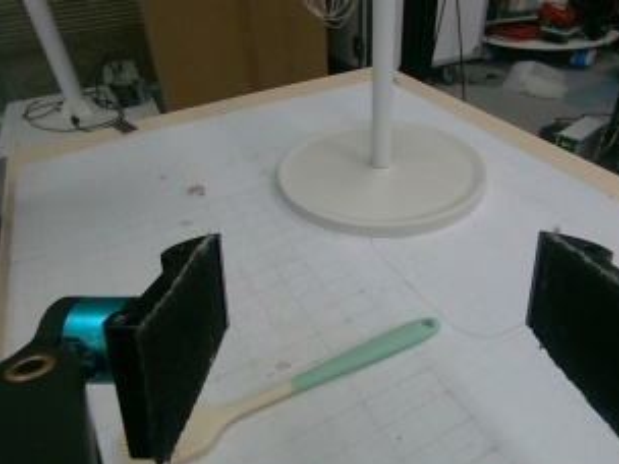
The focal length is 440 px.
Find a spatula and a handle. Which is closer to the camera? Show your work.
Spatula: at (210, 420), depth ≈ 24.7 cm
Handle: at (408, 334), depth ≈ 28.8 cm
Compare the depths: 24.7 < 28.8
Closer to the camera: spatula
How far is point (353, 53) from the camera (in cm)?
227.7
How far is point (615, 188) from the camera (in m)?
0.42
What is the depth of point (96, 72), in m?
2.22
